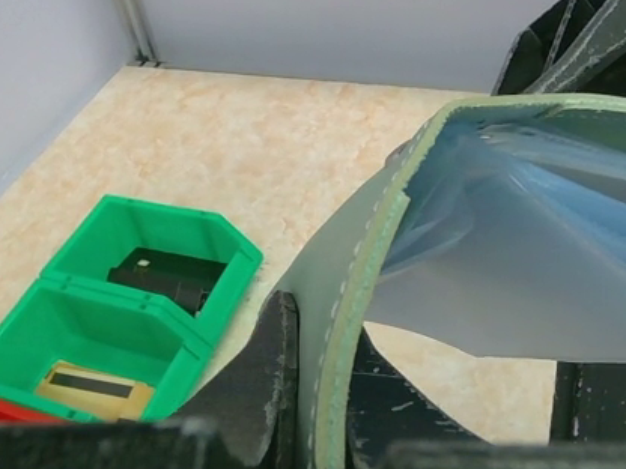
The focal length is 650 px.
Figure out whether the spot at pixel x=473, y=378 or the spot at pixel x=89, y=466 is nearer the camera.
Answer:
the spot at pixel x=89, y=466
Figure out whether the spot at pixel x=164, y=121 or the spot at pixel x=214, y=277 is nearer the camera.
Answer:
the spot at pixel x=214, y=277
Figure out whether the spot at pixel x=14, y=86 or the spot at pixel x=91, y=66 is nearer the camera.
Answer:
the spot at pixel x=14, y=86
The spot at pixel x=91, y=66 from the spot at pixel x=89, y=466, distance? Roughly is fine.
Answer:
42 in
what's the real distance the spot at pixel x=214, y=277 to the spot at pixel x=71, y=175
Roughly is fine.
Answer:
12 in
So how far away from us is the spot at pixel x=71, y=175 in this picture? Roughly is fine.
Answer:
34 in
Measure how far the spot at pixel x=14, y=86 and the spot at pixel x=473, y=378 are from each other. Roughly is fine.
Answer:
27 in
